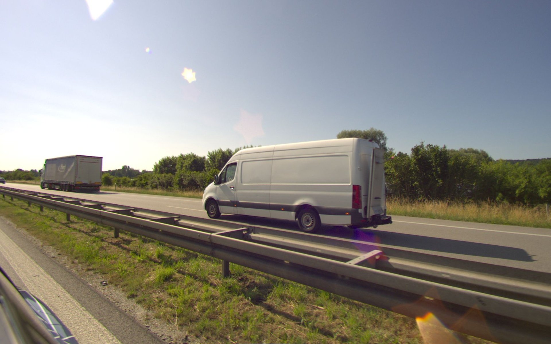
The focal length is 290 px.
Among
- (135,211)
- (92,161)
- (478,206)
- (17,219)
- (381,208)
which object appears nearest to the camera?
(478,206)

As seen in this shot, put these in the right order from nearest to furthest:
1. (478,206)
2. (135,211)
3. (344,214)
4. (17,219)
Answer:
(478,206) < (344,214) < (17,219) < (135,211)

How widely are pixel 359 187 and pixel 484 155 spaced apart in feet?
8.41

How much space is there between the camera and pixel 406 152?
642 cm

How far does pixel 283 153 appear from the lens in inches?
346

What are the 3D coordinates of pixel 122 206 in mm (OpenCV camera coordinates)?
(-8273, 1903, 15907)

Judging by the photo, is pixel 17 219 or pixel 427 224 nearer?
pixel 427 224

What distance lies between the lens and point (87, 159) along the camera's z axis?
29372 millimetres

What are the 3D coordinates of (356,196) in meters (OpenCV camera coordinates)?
(2.09, 0.60, 7.00)

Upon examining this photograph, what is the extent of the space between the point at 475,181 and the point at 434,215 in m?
1.08

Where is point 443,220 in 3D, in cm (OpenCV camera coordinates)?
(351, 99, 582)

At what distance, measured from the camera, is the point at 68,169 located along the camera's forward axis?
32326mm

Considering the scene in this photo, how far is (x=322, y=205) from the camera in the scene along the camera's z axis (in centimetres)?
760

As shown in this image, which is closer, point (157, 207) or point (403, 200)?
point (403, 200)

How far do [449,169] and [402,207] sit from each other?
3.94ft

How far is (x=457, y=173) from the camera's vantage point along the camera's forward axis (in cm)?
573

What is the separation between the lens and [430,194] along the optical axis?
19.7 feet

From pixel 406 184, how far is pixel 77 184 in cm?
3296

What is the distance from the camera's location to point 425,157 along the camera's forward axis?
6156 mm

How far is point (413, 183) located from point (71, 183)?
35.2m

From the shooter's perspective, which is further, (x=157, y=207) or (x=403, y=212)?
(x=157, y=207)

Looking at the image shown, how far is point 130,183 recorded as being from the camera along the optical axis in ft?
189

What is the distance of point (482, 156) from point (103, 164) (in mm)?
33270
